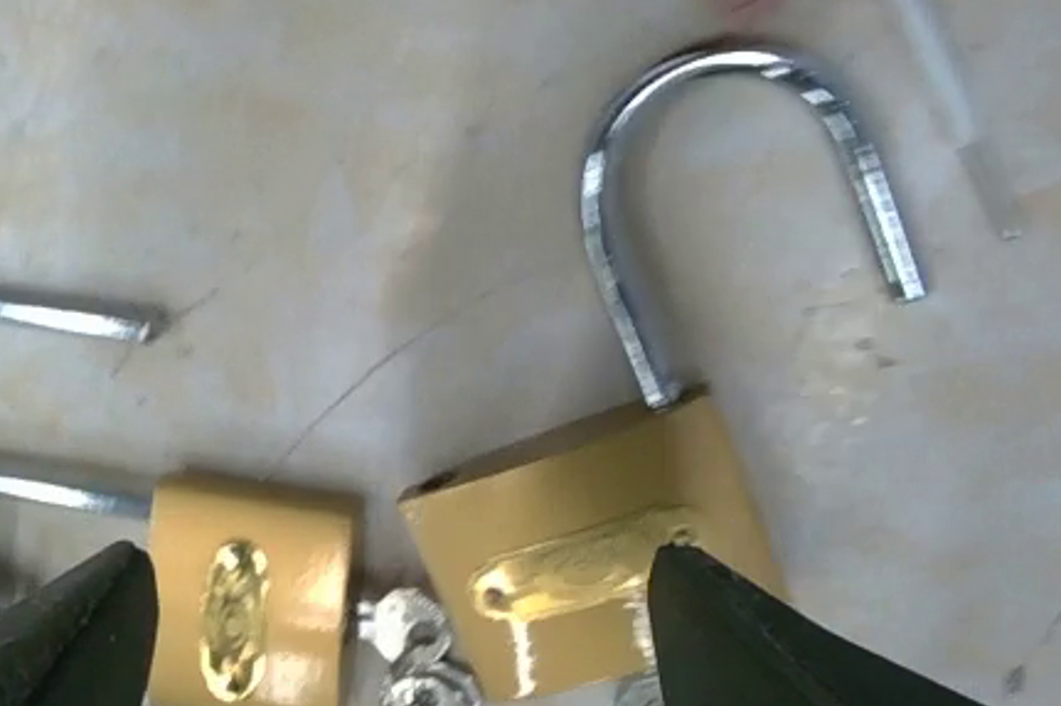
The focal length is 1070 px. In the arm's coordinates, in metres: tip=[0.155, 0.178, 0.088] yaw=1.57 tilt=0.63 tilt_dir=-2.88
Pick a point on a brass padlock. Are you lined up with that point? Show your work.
Brass padlock: at (540, 522)
Where the gripper would land if it went straight down: (484, 416)
Gap right in the image ≈ 0.013 m
Gap up in the image ≈ -0.017 m
Image right, in the arm's axes = (cos(yaw), sin(yaw)) = (cos(1.57), sin(1.57)) = (0.001, 1.000)
Image up, in the arm's axes = (-sin(yaw), cos(yaw)) = (-1.000, 0.001)
Move = gap right · image right + gap up · image up = 0.013 · (0.001, 1.000) + (-0.017) · (-1.000, 0.001) = (0.017, 0.013) m
New position = tip + move = (0.155, 0.178) + (0.017, 0.013) = (0.172, 0.191) m
Length of the move = √(0.017² + 0.013²) = 0.021 m
Lined up (within 0.02 m)? 0.021 ≥ 0.02, so no
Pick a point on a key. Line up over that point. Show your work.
Key: at (432, 694)
Where the gripper would land if it went straight down: (484, 416)
Gap right in the image ≈ -0.012 m
Gap up in the image ≈ -0.067 m
Image right, in the arm's axes = (cos(yaw), sin(yaw)) = (cos(1.57), sin(1.57)) = (0.001, 1.000)
Image up, in the arm's axes = (-sin(yaw), cos(yaw)) = (-1.000, 0.001)
Move = gap right · image right + gap up · image up = -0.012 · (0.001, 1.000) + (-0.067) · (-1.000, 0.001) = (0.067, -0.012) m
New position = tip + move = (0.155, 0.178) + (0.067, -0.012) = (0.222, 0.166) m
Length of the move = √(0.067² + (-0.012)²) = 0.068 m
Lined up before moving (within 0.02 m)? 0.068 ≥ 0.02, so no
